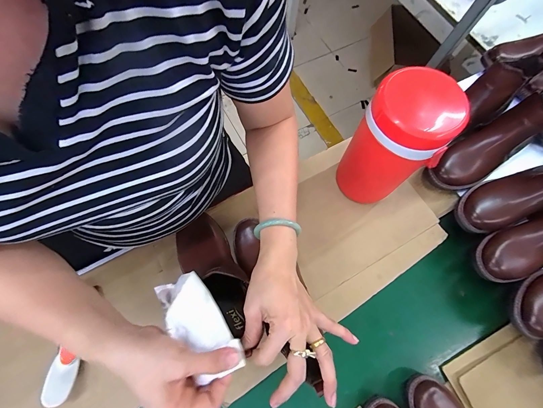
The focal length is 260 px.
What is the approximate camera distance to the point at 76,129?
0.185 meters

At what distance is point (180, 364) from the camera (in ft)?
0.785

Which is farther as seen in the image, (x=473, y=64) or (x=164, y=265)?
(x=473, y=64)

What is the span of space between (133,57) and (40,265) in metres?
0.261

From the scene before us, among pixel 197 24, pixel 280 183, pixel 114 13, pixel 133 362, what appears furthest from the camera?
pixel 280 183

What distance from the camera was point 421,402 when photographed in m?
0.441

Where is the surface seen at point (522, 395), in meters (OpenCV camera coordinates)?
(0.445, 0.339, 0.464)

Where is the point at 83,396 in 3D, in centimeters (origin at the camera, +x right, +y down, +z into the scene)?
(-30.2, 30.7, 41.9)

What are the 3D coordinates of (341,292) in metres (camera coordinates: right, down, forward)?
(0.128, 0.162, 0.479)

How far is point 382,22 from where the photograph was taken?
5.053ft

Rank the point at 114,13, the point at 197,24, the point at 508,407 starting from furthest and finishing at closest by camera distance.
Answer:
the point at 508,407 > the point at 197,24 > the point at 114,13

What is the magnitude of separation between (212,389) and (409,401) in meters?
0.382

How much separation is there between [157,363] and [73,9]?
0.262 meters

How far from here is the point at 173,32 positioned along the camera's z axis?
0.171 meters

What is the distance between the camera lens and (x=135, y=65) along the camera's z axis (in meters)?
0.173

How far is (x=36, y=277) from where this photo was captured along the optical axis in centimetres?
27.7

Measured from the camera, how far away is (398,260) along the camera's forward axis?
1.660 feet

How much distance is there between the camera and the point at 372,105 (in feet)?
1.164

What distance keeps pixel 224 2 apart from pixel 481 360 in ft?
2.198

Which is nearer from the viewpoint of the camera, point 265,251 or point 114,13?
point 114,13

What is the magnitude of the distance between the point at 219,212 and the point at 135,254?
6.66 inches

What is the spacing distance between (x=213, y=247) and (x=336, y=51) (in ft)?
5.638

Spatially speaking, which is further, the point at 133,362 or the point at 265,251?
the point at 265,251
